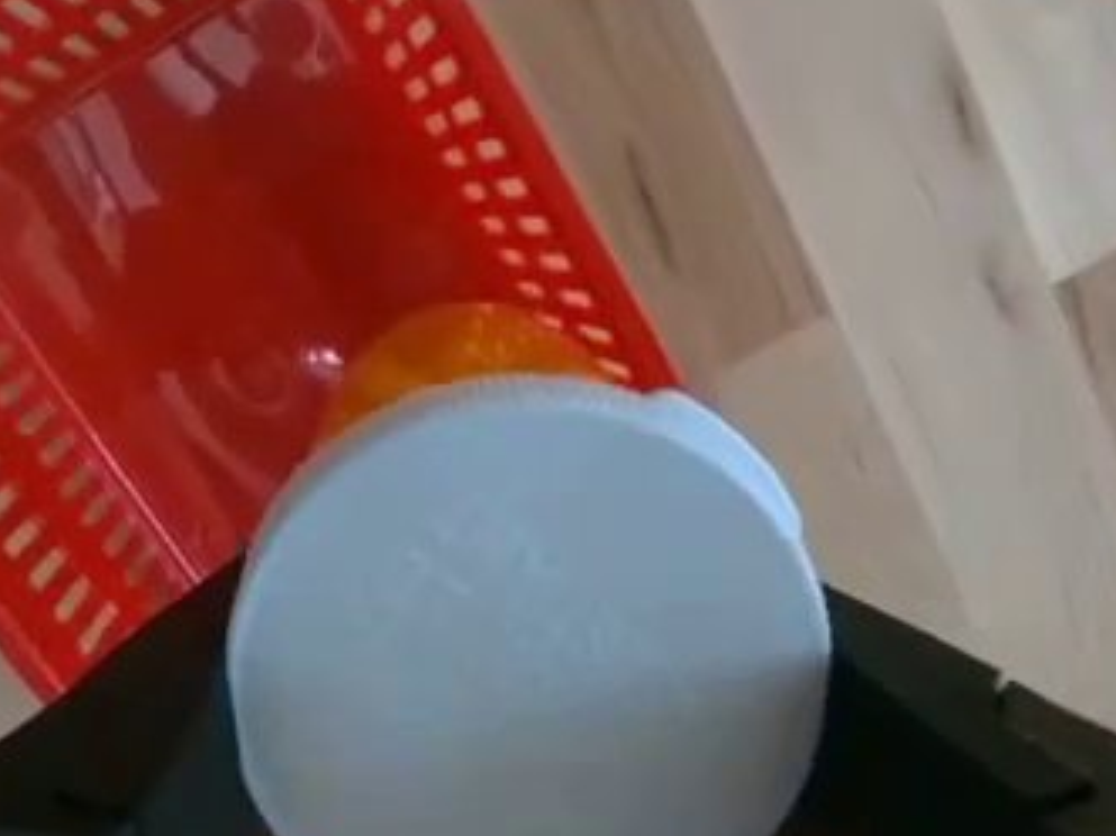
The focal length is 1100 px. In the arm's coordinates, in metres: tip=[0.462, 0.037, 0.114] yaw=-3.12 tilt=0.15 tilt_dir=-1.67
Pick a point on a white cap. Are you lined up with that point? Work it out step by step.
White cap: at (527, 655)
Going straight down, the gripper lands at: (519, 586)
Error right in the picture: about -0.003 m
Error up in the picture: about 0.008 m, after correcting for the viewing angle (in raw pixels, the point is below the landing spot)
Picture right, in the arm's axes = (cos(yaw), sin(yaw)) = (cos(-3.12), sin(-3.12)) = (-1.000, -0.022)
Picture up, in the arm's axes = (-sin(yaw), cos(yaw)) = (0.022, -1.000)
Move = error right * picture right + error up * picture up = -0.003 * (-1.000, -0.022) + 0.008 * (0.022, -1.000) = (0.003, -0.008) m
Goal = tip + move = (0.462, 0.037) + (0.003, -0.008) = (0.465, 0.029) m
Distance to move = sqrt(0.003^2 + (-0.008)^2) = 0.009 m
Lined up (within 0.02 m)? 0.009 < 0.02, so yes
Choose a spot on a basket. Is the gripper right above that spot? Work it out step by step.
Basket: at (65, 214)
Going straight down, the gripper lands at: (519, 586)
Error right in the picture: about -0.075 m
Error up in the picture: about 0.032 m
Picture right, in the arm's axes = (cos(yaw), sin(yaw)) = (cos(-3.12), sin(-3.12)) = (-1.000, -0.022)
Picture up, in the arm's axes = (-sin(yaw), cos(yaw)) = (0.022, -1.000)
Move = error right * picture right + error up * picture up = -0.075 * (-1.000, -0.022) + 0.032 * (0.022, -1.000) = (0.076, -0.030) m
Goal = tip + move = (0.462, 0.037) + (0.076, -0.030) = (0.538, 0.007) m
Distance to move = sqrt(0.076^2 + (-0.030)^2) = 0.082 m
Lined up (within 0.02 m)? 0.082 >= 0.02, so no
